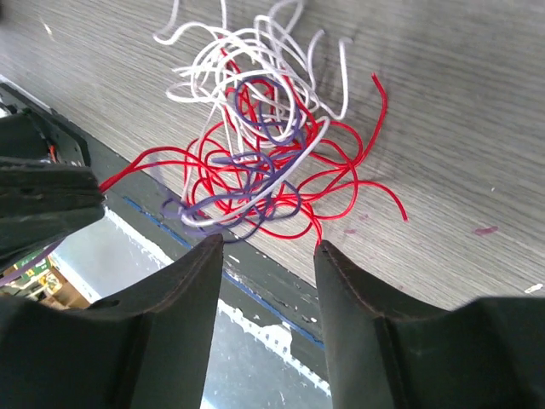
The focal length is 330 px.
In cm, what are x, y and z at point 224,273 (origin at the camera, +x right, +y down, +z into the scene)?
(-4.9, 6.8, 32.9)

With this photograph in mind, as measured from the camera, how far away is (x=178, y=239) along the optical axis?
0.354 meters

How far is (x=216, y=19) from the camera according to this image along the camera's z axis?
0.627 ft

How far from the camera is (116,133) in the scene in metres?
0.329

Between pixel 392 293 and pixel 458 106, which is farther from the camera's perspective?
pixel 458 106

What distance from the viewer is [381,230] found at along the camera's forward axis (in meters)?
0.192

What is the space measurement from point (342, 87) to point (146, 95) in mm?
173

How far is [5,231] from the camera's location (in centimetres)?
9.3

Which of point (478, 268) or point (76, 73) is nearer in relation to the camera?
point (478, 268)

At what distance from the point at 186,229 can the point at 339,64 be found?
233 mm

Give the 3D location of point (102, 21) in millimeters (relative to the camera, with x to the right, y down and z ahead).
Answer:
(-133, -142, 256)

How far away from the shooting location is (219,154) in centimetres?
24.9

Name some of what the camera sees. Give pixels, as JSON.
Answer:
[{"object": "cables", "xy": [256, 163]}]

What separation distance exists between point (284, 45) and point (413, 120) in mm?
74

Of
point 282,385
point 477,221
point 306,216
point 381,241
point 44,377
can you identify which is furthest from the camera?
point 282,385

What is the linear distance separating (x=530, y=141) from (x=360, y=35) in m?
0.082

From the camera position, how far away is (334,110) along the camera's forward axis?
6.85 inches

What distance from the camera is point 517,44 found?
11.8 cm
